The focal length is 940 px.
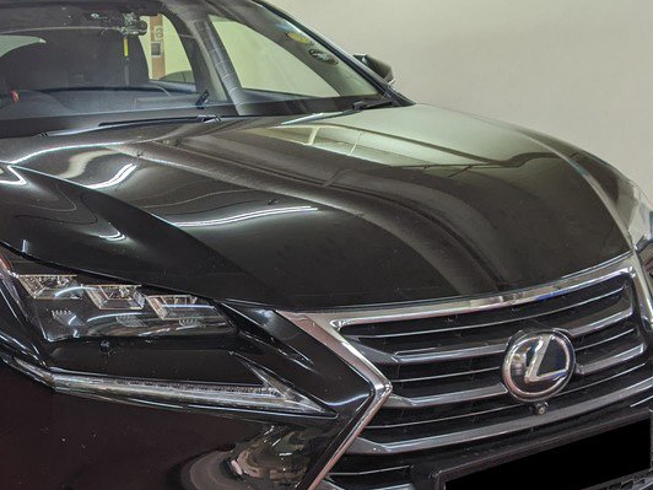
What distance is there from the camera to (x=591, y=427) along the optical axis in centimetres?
168

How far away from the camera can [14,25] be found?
8.15 feet

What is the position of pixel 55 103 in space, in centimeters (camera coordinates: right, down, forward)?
(-68, -36, 235)

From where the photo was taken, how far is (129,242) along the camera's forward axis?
1.56m

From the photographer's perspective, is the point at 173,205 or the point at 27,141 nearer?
the point at 173,205

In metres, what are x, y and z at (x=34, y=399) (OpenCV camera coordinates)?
(-0.46, 0.24, 1.44)

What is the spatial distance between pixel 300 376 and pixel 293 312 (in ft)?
0.34

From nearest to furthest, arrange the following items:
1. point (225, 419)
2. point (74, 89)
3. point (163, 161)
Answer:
point (225, 419)
point (163, 161)
point (74, 89)

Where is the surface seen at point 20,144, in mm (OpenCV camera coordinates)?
(-675, -224, 2032)

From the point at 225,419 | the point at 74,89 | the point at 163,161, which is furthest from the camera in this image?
the point at 74,89

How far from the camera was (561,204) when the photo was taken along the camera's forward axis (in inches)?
74.1

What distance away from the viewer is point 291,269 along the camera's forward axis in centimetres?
152

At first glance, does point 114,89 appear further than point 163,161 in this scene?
Yes

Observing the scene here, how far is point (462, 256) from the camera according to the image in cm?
163

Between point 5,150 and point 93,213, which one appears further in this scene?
point 5,150

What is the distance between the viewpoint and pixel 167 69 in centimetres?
275

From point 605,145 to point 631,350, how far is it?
449 centimetres

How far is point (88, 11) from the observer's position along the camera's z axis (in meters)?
2.65

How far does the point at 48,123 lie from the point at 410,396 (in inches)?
47.3

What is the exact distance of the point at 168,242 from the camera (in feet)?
5.10

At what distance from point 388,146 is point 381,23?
226 inches

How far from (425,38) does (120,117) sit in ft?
16.9

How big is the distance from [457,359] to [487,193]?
42 cm
